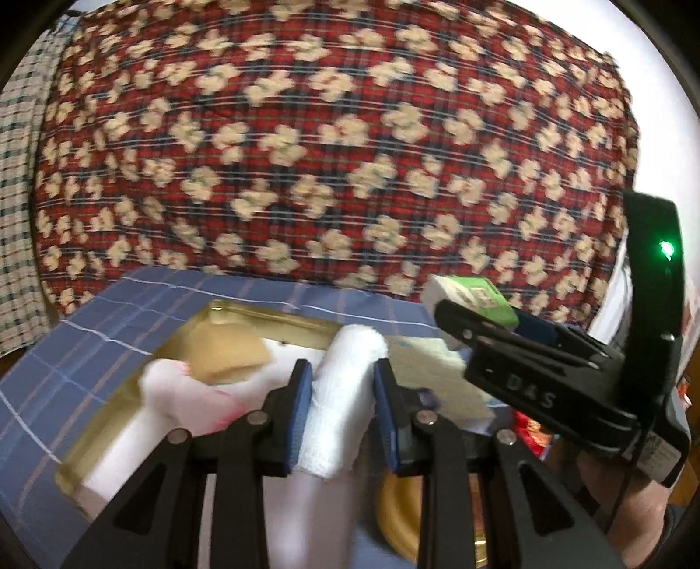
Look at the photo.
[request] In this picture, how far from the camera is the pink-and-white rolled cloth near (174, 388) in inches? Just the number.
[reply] 6.8
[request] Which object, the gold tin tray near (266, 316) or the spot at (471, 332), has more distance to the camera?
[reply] gold tin tray near (266, 316)
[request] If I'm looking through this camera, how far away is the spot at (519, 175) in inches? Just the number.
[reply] 16.3
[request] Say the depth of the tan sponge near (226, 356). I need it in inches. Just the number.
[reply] 8.3
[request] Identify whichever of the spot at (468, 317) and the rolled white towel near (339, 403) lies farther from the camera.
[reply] spot at (468, 317)
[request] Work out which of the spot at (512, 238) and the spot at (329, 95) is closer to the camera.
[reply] spot at (329, 95)
